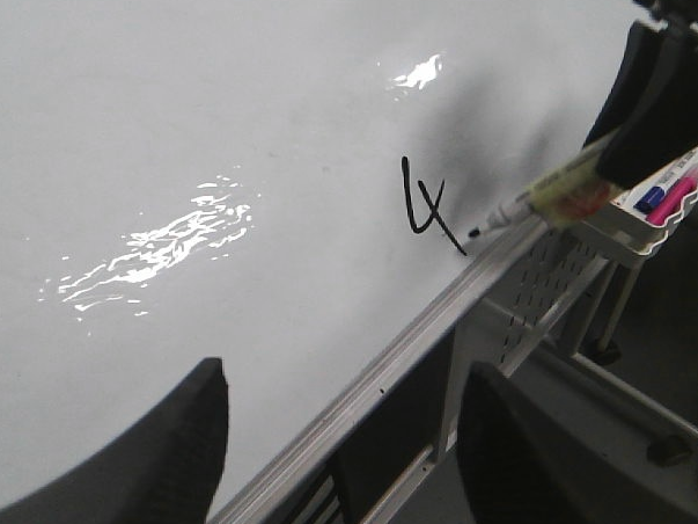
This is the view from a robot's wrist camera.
Query: Who is nearer to the camera, the spot at (127,361) or the spot at (552,189)?
Result: the spot at (127,361)
Query: Who is nearer to the camera, the spot at (575,405) or the spot at (617,145)?
Result: the spot at (617,145)
Query: Who is nearer to the camera, the spot at (105,362) or the spot at (539,452)?
Result: the spot at (539,452)
Query: what depth is the spot at (83,102) at
Result: about 23.4 centimetres
Query: Give an estimate of the distance between the spot at (617,145) and the spot at (105,362).
Result: about 24.8 centimetres
Query: I need the actual distance from the spot at (83,102) to the spot at (127,361), not the on-screen one.
Result: about 10.9 centimetres
